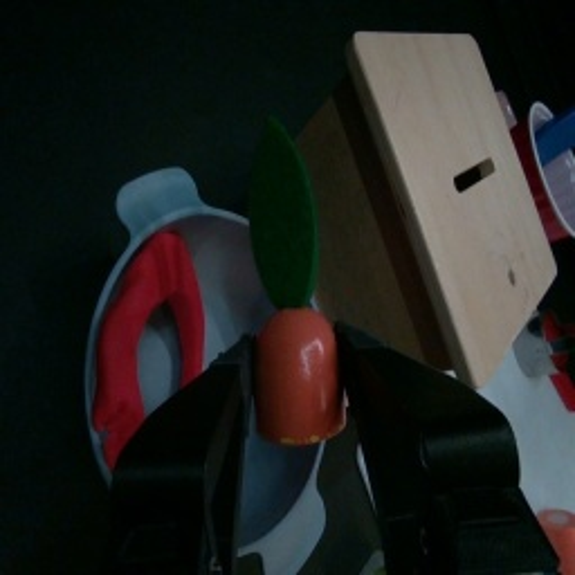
Comparing point <1, 198> with point <302, 423>, the nearer to the camera is point <302, 423>.
Of point <508, 454> and point <311, 394>, the one sitting further away is point <311, 394>.
The camera is separated from point <466, 479> by 71 mm.
Taking depth into account, point <439, 479> and point <302, 423> are 53 mm apart.
A straight line from point <466, 479> to point <1, 198> would be 243 mm long.
The depth of point <225, 293> is 234 mm.
Taking depth into account, point <508, 454> and point <225, 293> are 186 mm apart.
